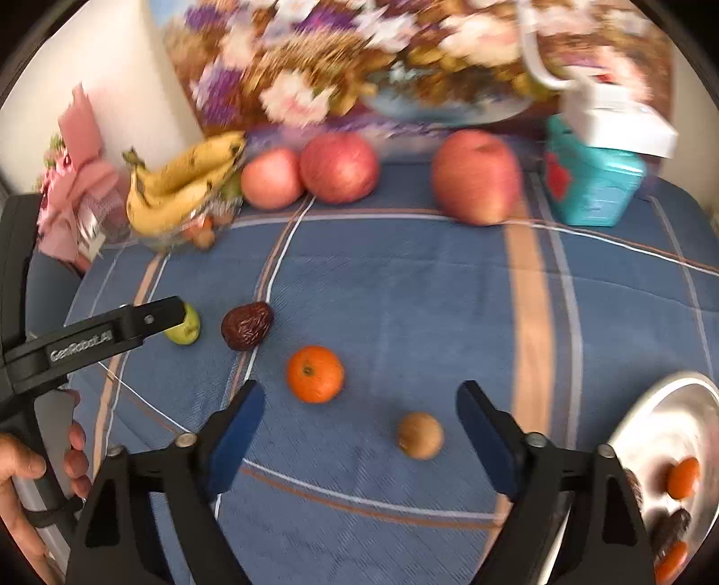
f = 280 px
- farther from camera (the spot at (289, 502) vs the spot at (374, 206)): the spot at (374, 206)
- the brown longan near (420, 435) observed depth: 0.14 meters
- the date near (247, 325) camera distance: 0.19 meters
